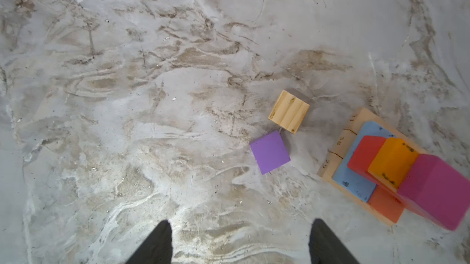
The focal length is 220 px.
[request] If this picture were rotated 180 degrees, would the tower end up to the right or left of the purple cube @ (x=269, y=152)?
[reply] Left.
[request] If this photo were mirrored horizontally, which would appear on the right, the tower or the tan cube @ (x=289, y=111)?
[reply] The tan cube.
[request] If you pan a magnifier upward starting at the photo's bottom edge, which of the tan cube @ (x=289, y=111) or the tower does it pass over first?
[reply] The tower.
